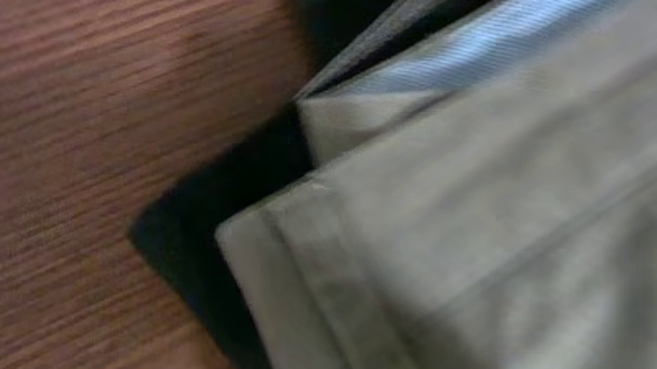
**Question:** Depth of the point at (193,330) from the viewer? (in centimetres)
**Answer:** 14 centimeters

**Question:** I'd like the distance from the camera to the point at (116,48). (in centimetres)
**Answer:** 15 centimeters

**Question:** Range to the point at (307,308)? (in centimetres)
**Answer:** 14 centimeters

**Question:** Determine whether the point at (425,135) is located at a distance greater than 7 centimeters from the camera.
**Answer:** Yep

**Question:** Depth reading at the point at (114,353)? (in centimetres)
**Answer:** 14 centimeters

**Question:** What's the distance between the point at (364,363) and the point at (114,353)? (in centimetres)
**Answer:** 6 centimeters

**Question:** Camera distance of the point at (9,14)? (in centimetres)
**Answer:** 15 centimeters

